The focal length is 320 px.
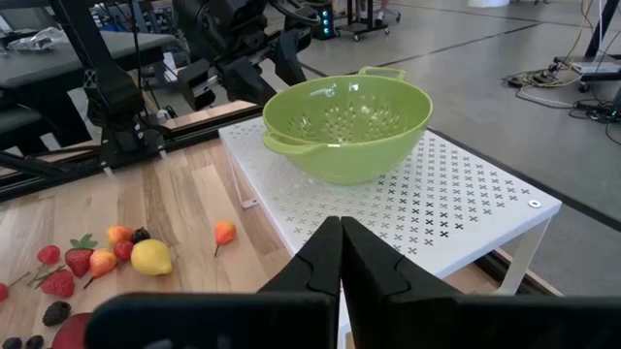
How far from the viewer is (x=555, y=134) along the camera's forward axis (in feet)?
6.931

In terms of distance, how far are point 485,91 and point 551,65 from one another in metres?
0.755

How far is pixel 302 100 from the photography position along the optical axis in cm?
34.7

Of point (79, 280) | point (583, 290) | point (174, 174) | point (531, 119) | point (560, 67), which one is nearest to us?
point (79, 280)

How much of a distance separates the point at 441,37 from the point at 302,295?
4.793 m

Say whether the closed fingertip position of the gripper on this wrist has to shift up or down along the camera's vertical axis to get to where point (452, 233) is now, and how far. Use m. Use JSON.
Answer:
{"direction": "down", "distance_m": 0.027}

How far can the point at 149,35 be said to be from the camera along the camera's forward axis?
3.238 ft

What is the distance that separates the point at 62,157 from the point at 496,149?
7.203 ft

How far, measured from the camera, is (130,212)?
0.517 m

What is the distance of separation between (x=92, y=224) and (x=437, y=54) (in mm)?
3864

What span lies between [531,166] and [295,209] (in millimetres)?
2051

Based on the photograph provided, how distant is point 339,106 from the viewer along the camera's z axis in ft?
1.181

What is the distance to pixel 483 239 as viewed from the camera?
239 mm

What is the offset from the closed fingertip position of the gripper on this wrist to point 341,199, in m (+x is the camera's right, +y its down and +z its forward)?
(0.017, 0.003, 0.182)

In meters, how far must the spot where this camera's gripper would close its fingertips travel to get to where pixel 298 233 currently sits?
0.156

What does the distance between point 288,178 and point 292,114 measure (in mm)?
69

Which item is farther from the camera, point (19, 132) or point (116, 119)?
point (19, 132)

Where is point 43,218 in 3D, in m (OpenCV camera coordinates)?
(-0.448, 0.072, 0.525)

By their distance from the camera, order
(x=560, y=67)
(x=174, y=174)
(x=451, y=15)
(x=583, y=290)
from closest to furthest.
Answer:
(x=174, y=174)
(x=583, y=290)
(x=560, y=67)
(x=451, y=15)

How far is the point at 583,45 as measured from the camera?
294.2 cm

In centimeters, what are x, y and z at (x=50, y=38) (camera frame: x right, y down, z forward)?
(-78.8, -41.7, 95.1)

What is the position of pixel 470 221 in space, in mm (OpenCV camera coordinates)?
(129, 37, 255)

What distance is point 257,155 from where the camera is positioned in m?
0.366

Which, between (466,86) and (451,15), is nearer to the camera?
(466,86)

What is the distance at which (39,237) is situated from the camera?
48.7cm

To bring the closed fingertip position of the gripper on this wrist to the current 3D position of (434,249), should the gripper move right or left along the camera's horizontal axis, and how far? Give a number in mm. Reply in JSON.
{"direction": "right", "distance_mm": 82}

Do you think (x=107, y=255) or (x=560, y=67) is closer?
(x=107, y=255)
